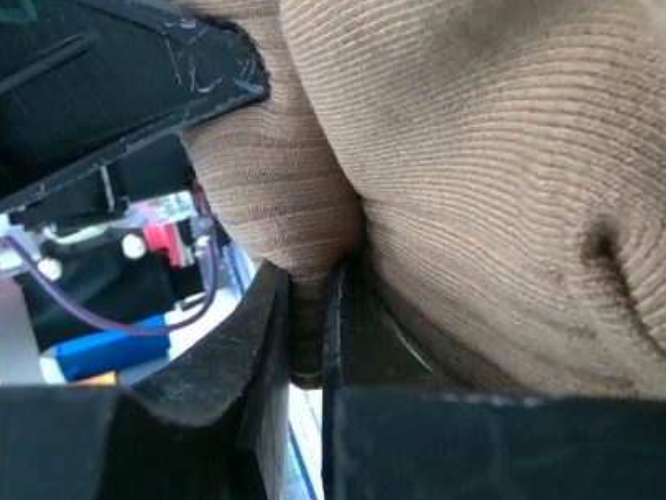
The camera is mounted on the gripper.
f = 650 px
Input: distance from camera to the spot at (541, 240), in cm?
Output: 7.4 cm
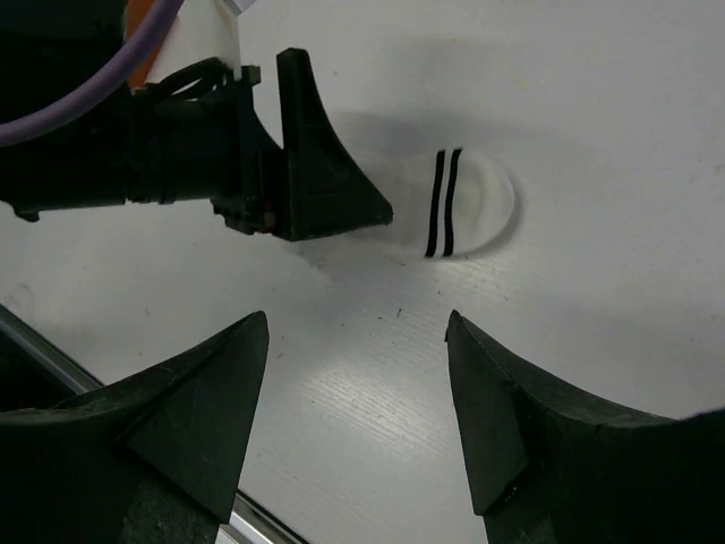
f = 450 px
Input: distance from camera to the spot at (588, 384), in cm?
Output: 27.1 cm
